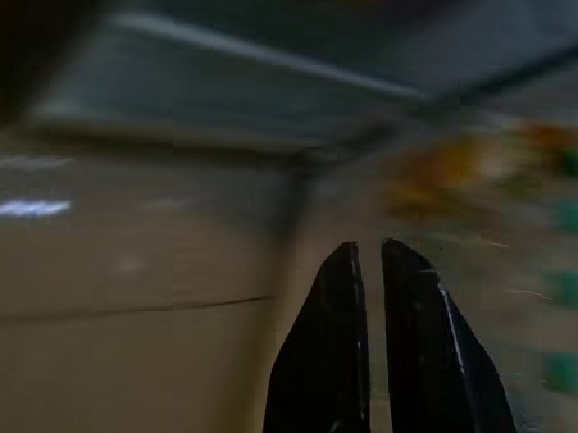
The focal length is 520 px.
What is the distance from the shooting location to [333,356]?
75 millimetres

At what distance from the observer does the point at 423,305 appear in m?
0.08

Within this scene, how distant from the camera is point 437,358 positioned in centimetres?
7.3

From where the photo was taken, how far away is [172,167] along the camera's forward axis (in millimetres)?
830

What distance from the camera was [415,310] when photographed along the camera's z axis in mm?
80

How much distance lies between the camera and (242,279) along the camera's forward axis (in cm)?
85.0

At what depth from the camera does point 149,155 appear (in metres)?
0.82

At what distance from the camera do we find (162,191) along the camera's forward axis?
81.8 cm

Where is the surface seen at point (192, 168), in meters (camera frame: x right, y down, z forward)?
(-0.150, -0.076, 0.842)

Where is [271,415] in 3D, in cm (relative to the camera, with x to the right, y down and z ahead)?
(-0.2, 2.8, 7.3)

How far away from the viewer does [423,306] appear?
0.262 ft
